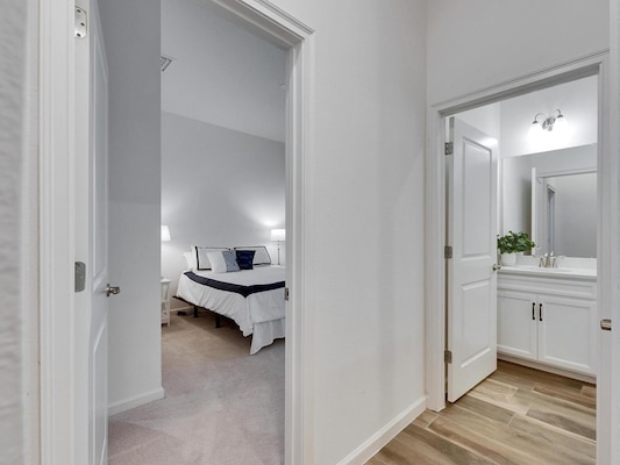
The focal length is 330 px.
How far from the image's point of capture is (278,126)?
18.0ft

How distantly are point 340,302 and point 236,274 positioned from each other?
311 cm

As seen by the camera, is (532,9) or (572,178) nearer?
(532,9)

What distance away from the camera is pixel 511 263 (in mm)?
2955

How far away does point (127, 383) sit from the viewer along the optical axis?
7.27ft

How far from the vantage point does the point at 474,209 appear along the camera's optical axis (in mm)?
2309

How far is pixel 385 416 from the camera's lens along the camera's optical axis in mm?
1788

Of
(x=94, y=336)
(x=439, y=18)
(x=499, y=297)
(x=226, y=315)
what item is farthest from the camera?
(x=226, y=315)

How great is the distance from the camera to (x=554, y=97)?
285 cm

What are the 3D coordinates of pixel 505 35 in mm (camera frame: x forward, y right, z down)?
(1782, 1115, -1122)

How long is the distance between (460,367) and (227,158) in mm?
4730

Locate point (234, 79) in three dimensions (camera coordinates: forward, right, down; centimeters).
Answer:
(362, -82, -169)

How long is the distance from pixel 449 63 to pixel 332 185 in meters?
1.29

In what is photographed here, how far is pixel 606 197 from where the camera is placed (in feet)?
4.78

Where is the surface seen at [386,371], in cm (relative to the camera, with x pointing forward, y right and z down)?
(180, 43, 77)

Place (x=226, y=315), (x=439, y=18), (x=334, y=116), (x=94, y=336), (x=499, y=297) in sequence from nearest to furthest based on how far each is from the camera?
(x=94, y=336) < (x=334, y=116) < (x=439, y=18) < (x=499, y=297) < (x=226, y=315)

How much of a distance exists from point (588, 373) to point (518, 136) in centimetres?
212

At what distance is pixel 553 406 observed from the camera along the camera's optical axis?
6.87 feet

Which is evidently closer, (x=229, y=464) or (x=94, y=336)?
(x=94, y=336)

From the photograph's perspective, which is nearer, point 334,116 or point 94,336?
point 94,336

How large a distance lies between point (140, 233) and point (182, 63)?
78.5 inches

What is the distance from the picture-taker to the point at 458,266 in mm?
2142

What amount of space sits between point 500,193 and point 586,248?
0.85 m
